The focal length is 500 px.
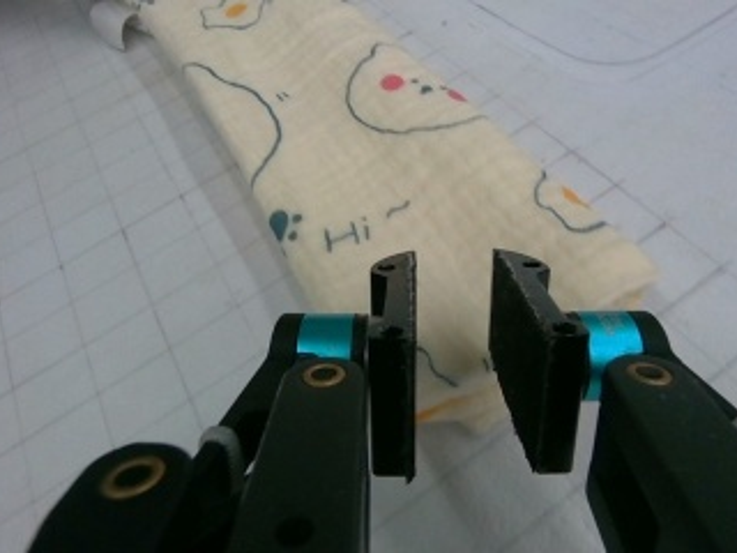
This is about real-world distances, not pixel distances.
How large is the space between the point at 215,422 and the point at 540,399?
0.097m

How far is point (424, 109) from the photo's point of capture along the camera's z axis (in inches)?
6.18

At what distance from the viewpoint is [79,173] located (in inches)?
8.34

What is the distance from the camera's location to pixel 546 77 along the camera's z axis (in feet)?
0.601

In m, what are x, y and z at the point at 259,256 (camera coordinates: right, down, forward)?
(-0.036, -0.006, 0.167)

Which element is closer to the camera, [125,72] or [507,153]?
[507,153]

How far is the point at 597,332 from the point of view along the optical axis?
73 millimetres

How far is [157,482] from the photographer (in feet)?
0.177

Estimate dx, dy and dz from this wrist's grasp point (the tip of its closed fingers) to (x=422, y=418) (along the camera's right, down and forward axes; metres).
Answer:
(-0.004, 0.026, 0.001)

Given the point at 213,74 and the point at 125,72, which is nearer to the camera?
the point at 213,74

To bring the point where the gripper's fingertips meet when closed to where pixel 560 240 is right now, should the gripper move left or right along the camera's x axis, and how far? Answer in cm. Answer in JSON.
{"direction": "right", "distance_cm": 2.6}

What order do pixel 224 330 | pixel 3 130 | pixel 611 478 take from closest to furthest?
pixel 611 478 < pixel 224 330 < pixel 3 130

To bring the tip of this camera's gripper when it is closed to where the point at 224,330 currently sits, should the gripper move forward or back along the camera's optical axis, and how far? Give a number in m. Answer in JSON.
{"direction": "forward", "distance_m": 0.044}

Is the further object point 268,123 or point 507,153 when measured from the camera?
point 268,123

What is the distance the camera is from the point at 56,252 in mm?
190

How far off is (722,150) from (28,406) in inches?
8.95

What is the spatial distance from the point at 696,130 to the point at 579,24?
0.071m

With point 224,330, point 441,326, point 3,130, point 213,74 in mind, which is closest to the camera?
point 441,326

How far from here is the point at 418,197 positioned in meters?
0.138

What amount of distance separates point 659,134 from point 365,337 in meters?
0.137

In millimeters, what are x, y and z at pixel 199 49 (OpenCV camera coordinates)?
(-68, -92, 207)

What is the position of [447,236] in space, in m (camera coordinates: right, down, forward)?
(0.020, -0.010, 0.125)

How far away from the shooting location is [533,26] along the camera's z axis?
201mm

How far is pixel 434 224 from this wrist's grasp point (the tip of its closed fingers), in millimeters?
27

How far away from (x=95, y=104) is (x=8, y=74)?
0.072 metres

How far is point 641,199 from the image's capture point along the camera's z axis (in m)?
0.147

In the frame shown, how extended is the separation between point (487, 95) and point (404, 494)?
14.1 cm
